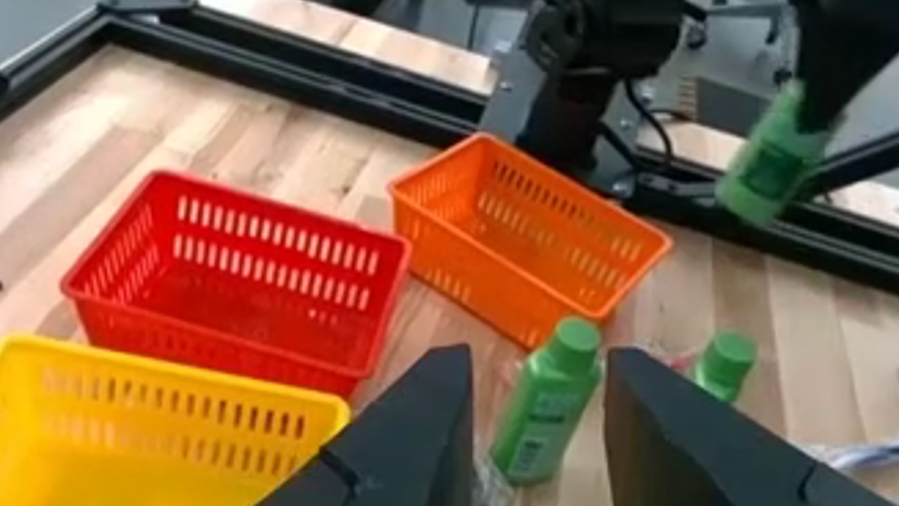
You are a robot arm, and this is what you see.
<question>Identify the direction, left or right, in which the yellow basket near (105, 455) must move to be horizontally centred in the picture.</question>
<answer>right</answer>
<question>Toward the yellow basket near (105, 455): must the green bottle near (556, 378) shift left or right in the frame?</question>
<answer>left</answer>
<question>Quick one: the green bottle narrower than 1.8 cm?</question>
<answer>no</answer>
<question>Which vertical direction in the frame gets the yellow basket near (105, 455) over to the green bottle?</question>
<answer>up</answer>
